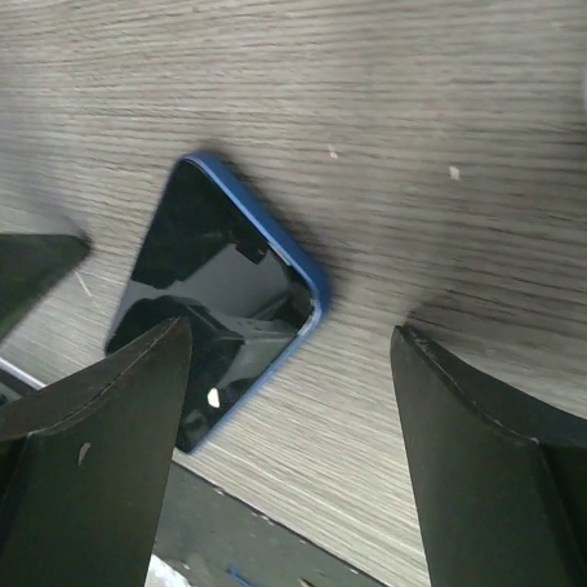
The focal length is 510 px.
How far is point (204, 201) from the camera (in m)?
0.164
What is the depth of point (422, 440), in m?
0.115
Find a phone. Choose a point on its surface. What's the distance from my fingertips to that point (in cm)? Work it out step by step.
Where the fingertips would meet: at (289, 337), depth ≈ 14.9 cm
Phone: at (217, 265), depth ≈ 17.3 cm
Forward = object depth − fingertip depth = 17.3 − 14.9 = 2.4 cm
Right of the fingertips ≈ -2.5 cm
Down from the fingertips ≈ -2.2 cm
Distance = √(forward² + right² + down²) = √(2.4² + (-2.5)² + (-2.2)²) = 4.1 cm
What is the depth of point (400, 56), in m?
0.120
